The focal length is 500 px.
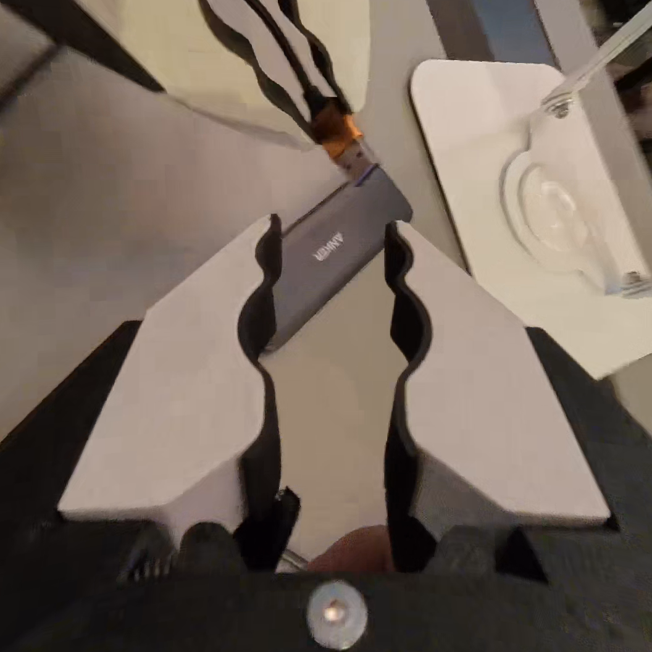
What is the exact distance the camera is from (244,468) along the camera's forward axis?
7.2 centimetres

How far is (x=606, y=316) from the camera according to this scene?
0.335 m

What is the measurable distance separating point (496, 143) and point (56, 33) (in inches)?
10.91

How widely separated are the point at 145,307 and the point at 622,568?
0.193 metres

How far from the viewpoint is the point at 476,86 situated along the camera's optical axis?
0.321 m

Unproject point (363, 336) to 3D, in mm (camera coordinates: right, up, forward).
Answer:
(20, -3, 257)

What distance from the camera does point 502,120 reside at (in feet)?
1.070

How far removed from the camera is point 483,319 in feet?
0.313

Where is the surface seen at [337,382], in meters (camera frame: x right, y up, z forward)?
(0.006, -0.025, 0.247)

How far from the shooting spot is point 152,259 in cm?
21.8

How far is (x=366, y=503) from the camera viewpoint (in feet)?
0.798

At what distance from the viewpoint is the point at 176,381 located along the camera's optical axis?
83 millimetres

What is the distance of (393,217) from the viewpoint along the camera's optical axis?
0.865 ft

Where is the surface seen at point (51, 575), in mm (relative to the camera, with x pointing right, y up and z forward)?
(-31, -27, 60)
